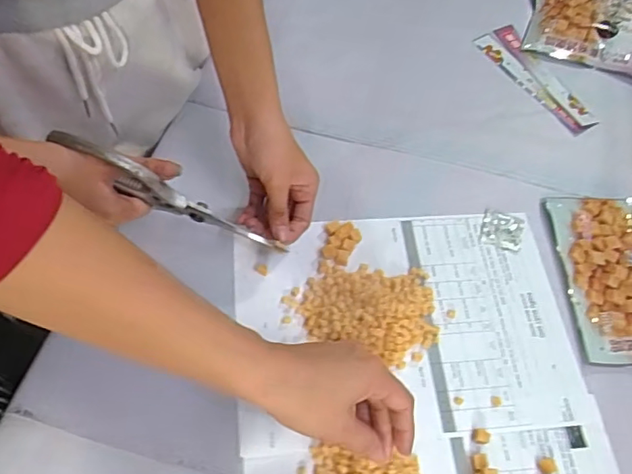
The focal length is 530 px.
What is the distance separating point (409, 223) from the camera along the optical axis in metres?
0.54

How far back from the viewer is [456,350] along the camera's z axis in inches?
18.46

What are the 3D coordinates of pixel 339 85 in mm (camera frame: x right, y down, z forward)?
(28, -179, 628)

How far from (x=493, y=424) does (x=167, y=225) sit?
13.44 inches

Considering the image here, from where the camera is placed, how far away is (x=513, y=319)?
0.49 m

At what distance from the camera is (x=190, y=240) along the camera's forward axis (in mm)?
511

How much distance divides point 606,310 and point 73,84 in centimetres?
50.9

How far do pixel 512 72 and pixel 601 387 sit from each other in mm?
399

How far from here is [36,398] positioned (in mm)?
425

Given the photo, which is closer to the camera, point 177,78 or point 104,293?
point 104,293

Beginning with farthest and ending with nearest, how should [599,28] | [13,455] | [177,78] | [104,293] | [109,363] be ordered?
1. [599,28]
2. [177,78]
3. [109,363]
4. [13,455]
5. [104,293]

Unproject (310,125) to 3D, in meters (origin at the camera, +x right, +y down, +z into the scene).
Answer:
(-0.006, -0.123, 0.586)

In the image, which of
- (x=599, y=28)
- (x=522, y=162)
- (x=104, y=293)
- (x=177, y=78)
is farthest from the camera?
(x=599, y=28)

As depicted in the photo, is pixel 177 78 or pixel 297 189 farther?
pixel 177 78

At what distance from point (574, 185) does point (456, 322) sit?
0.23 meters

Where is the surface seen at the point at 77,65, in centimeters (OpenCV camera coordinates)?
(-18.2, -13.1, 40.6)

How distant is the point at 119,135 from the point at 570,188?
46.5 centimetres

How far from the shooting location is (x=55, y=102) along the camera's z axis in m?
0.42

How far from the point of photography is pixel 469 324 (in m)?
0.48

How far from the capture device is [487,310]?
491 mm

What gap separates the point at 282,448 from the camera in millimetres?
415

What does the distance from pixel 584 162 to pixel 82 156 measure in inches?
20.25

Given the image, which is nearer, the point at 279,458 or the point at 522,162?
the point at 279,458
